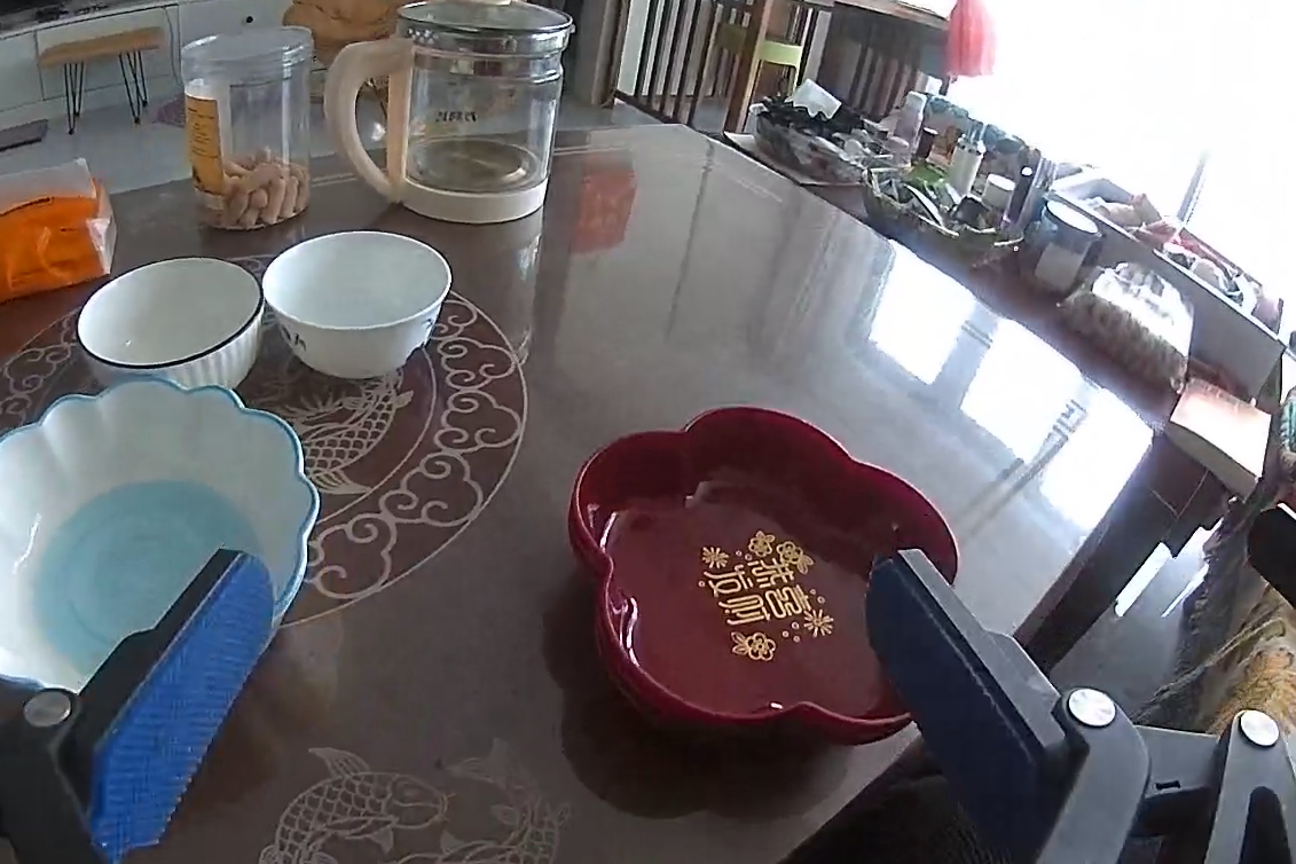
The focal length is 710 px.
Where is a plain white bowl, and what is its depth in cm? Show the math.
Pixel: (354, 301)
Edges: (268, 305), (440, 305)
Size in pixels = 440 - 268 = 172 px
Real size ≈ 10.5 cm
Depth = focal length × real size / size in pixels = 710 × 10.5 / 172 = 43.3 cm
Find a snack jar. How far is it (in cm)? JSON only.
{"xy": [245, 79], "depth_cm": 48.9}
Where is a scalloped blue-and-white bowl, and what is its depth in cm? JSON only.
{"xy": [99, 508], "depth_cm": 29.0}
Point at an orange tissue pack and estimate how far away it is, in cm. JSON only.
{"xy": [36, 229], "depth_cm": 42.6}
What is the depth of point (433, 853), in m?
0.207
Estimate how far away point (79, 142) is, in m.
1.952
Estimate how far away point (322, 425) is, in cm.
38.2
